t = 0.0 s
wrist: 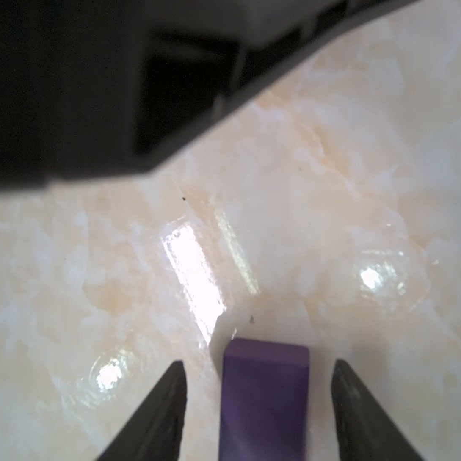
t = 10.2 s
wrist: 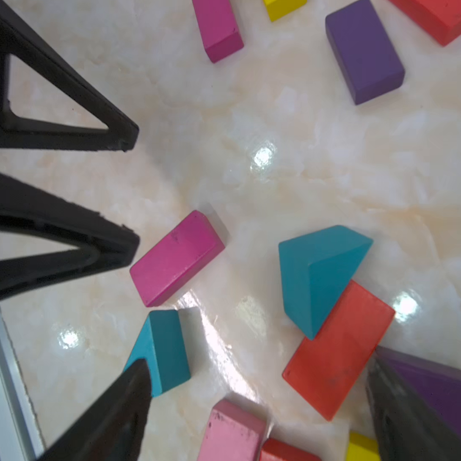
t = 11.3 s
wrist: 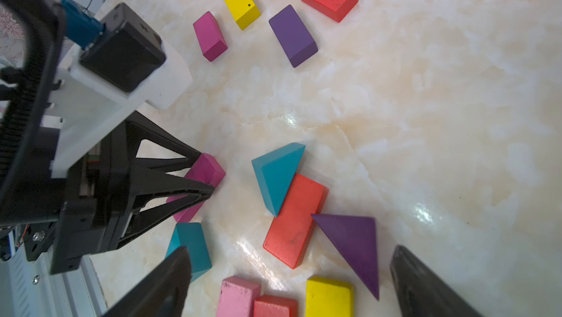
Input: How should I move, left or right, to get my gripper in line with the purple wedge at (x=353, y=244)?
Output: Right.
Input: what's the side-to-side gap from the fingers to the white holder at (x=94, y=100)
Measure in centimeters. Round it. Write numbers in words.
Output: Left: ten centimetres.
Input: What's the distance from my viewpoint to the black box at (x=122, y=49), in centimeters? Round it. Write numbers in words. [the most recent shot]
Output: Ten centimetres.
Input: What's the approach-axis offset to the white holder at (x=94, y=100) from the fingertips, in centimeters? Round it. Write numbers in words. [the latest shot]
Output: Five centimetres.
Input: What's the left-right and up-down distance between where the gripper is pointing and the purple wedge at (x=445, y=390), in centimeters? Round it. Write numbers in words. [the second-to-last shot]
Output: Right: seven centimetres, down: two centimetres.
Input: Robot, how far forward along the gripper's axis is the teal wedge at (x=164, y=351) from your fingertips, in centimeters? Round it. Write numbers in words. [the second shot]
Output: Five centimetres.
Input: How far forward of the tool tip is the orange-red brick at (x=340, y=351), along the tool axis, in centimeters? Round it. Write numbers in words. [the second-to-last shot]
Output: Three centimetres.
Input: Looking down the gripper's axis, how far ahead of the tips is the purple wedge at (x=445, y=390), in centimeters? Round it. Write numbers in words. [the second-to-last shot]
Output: One centimetre.
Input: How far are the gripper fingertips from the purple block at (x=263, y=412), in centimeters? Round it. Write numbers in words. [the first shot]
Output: One centimetre.
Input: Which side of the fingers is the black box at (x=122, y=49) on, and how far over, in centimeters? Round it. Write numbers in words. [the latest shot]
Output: Left: eight centimetres.
